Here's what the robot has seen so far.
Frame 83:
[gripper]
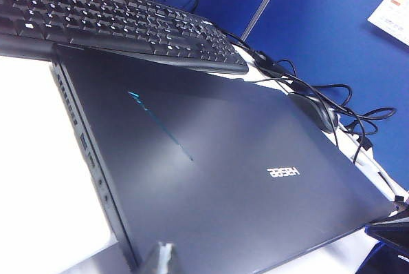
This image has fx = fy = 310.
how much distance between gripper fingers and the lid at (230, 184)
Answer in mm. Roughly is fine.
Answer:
~171mm
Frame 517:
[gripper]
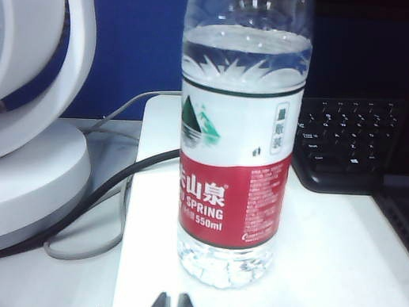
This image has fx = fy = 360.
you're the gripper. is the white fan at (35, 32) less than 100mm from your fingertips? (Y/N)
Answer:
N
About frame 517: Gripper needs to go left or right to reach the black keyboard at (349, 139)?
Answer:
right
